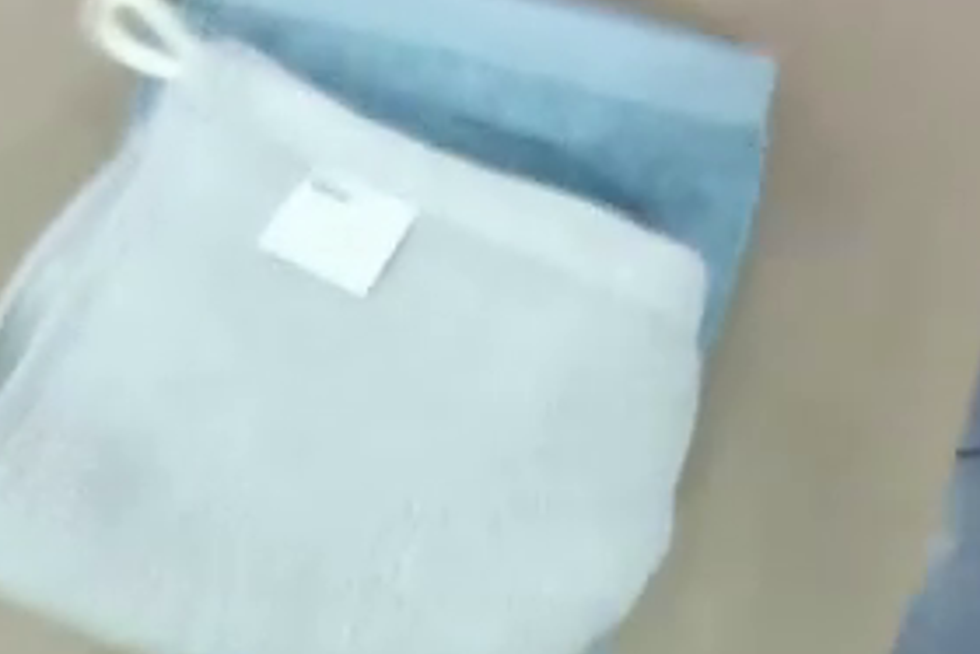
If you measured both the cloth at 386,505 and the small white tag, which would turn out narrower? the small white tag
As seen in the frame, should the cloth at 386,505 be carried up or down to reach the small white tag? up
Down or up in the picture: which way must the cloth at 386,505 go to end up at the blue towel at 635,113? up
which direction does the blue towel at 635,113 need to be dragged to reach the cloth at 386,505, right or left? left
